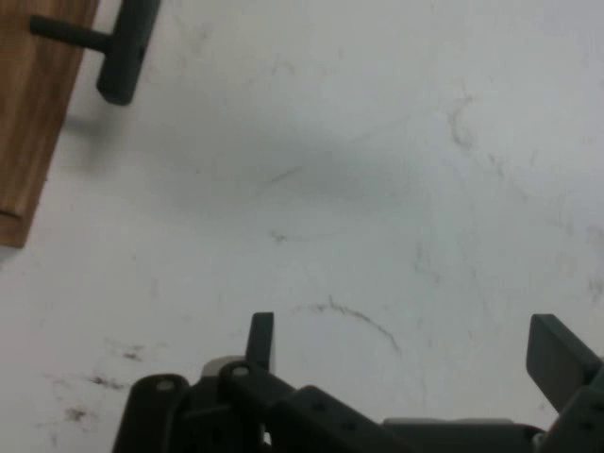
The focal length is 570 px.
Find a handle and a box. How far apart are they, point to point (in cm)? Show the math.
Handle: at (124, 52), depth ≈ 27.9 cm
Box: at (33, 112), depth ≈ 30.4 cm
Gap in the image plane ≈ 6.1 cm
Depth gap = 30.4 − 27.9 = 2.5 cm
Straight-line distance = √(gap in the image plane² + depth gap²) = √(6.1² + 2.5²) = 6.6 cm
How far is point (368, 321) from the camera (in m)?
0.336
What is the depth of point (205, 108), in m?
0.348
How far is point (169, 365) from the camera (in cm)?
33.1
